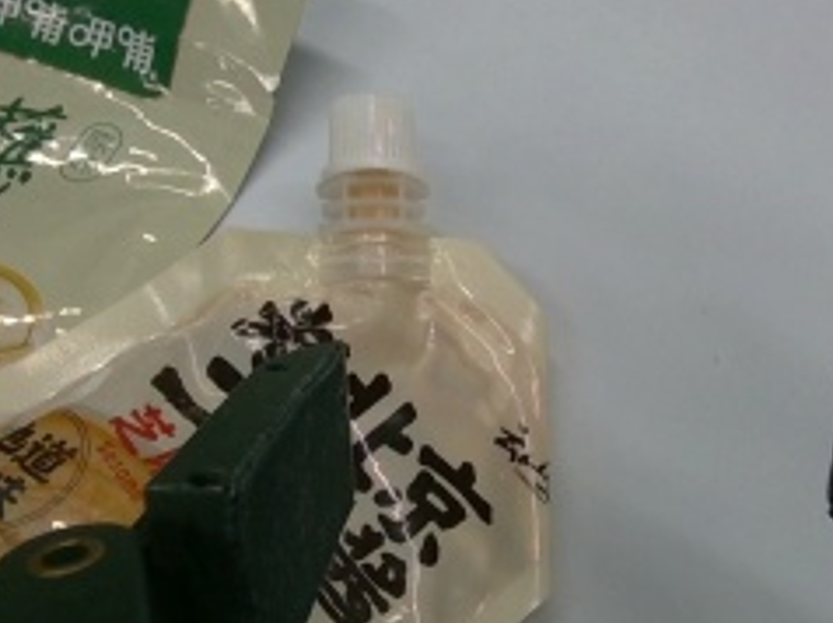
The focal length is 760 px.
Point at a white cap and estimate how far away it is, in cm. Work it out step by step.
Position in the image: (372, 138)
Opposite edges: (330, 145), (414, 145)
Apparent size = 414 - 330 = 84 px
True size ≈ 2.0 cm
Depth = focal length × true size / apparent size = 760 × 2.0 / 84 = 18.1 cm
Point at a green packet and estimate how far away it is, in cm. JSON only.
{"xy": [36, 61], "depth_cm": 18.3}
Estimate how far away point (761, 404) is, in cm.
16.0
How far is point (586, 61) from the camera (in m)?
0.209
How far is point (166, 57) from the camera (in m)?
0.181
